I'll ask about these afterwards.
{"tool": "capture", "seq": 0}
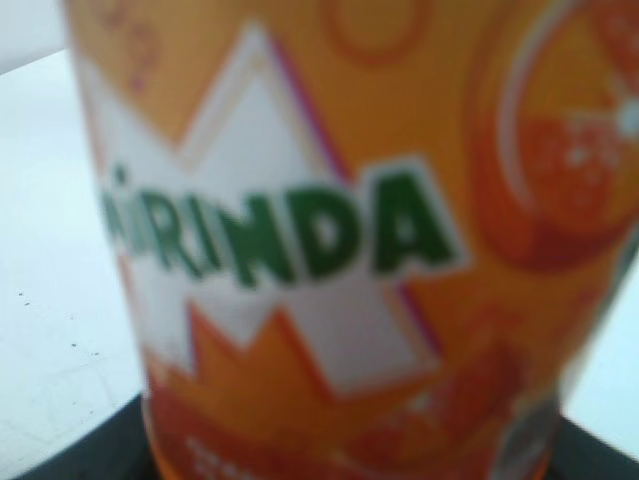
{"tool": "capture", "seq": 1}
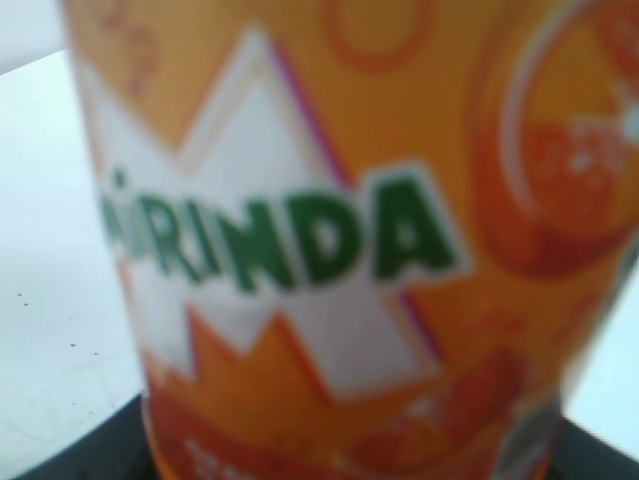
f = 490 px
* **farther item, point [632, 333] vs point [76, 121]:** Point [76, 121].
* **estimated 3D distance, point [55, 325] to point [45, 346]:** 1.3cm.
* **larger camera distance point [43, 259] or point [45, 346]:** Point [43, 259].
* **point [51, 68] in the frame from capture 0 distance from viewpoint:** 53.8cm.
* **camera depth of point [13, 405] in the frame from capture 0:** 19.1cm.
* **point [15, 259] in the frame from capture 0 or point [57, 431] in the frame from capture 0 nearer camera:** Point [57, 431] in the frame from capture 0.
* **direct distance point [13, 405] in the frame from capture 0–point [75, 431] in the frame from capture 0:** 2.8cm.
